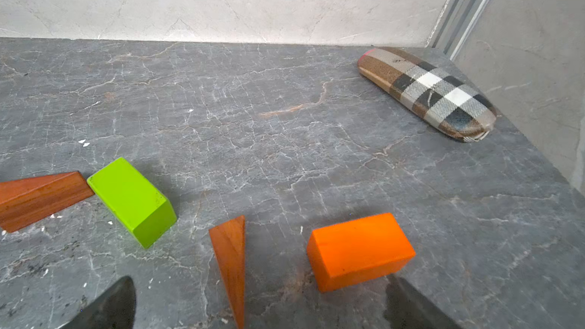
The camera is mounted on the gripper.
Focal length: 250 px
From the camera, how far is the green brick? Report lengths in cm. 17.8 centimeters
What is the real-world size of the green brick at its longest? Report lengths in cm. 6.5 centimeters
